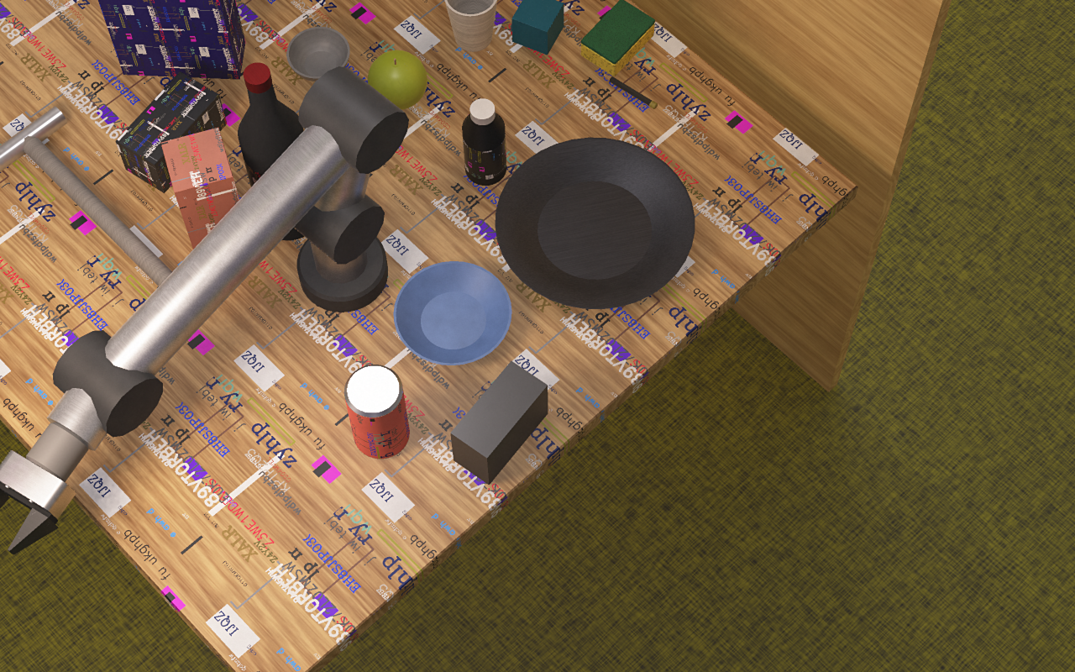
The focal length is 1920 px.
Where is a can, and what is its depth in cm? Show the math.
Position in the image: (377, 411)
Edges: (348, 416), (405, 407)
Apparent span = sqrt((405 - 348)^2 + (416 - 407)^2) = 58 px
Actual span: about 6.4 cm
Distance = focal length * actual span / apparent span = 1920 * 6.4 / 58 = 211.9 cm
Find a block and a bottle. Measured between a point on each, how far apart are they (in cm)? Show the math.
Block: pixel (500, 422), depth: about 217.2 cm
Bottle: pixel (484, 144), depth: about 232.6 cm
Difference in the image plane: about 33.2 cm
Depth difference = 232.6 - 217.2 = 15.4 cm
Total distance = sqrt(difference in the image plane^2 + depth difference^2) = sqrt(33.2^2 + 15.4^2) = 36.6 cm
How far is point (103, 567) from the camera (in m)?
2.882
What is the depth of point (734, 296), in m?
2.339
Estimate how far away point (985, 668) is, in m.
2.799
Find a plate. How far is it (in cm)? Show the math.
Position in the image: (595, 223)
Edges: (495, 223), (694, 223)
Apparent span = 694 - 495 = 199 px
Actual span: about 24.5 cm
Distance = focal length * actual span / apparent span = 1920 * 24.5 / 199 = 236.4 cm
